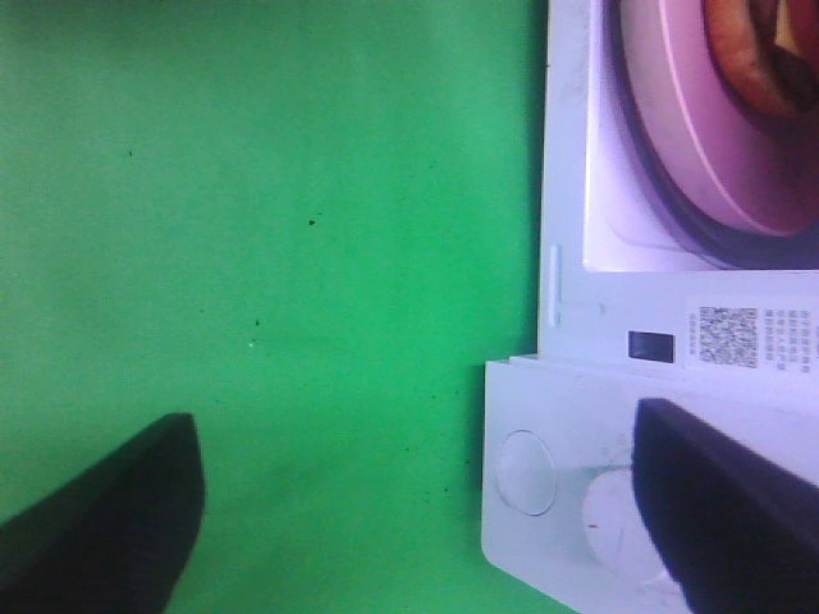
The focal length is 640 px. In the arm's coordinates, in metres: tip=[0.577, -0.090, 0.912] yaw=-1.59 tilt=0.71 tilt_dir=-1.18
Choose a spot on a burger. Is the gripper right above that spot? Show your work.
Burger: pixel (763, 41)
Where the gripper would land: (157, 337)
Gap right in the image ~ 0.280 m
Gap up in the image ~ 0.134 m
Image right, in the arm's axes = (cos(yaw), sin(yaw)) = (cos(-1.59), sin(-1.59)) = (-0.019, -1.000)
Image up, in the arm's axes = (-sin(yaw), cos(yaw)) = (1.000, -0.019)
Move = gap right * image right + gap up * image up = 0.280 * (-0.019, -1.000) + 0.134 * (1.000, -0.019) = (0.129, -0.283) m
Goal = tip + move = (0.577, -0.090) + (0.129, -0.283) = (0.706, -0.373) m
Distance to move = sqrt(0.129**2 + (-0.283)**2) = 0.311 m
Lined up (within 0.02 m)? 0.311 >= 0.02, so no
